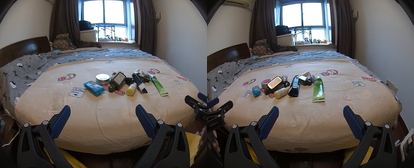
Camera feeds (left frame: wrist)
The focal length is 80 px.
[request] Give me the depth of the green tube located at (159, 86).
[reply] approximately 317 mm
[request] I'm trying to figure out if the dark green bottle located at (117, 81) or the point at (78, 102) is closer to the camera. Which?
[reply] the point at (78, 102)
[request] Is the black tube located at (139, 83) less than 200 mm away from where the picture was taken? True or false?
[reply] false
